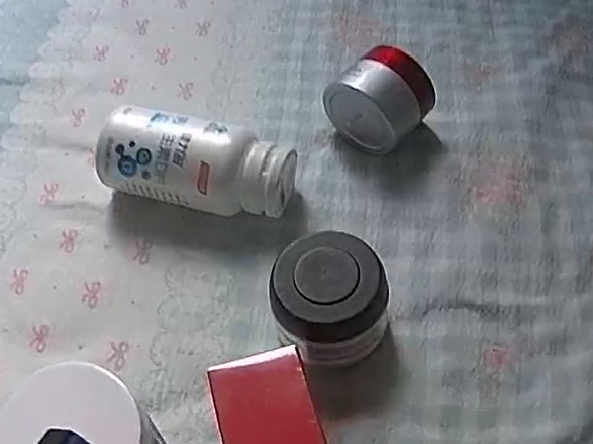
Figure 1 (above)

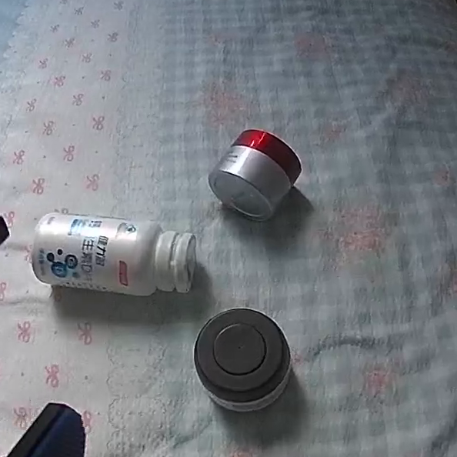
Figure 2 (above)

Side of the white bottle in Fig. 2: left.
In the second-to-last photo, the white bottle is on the left.
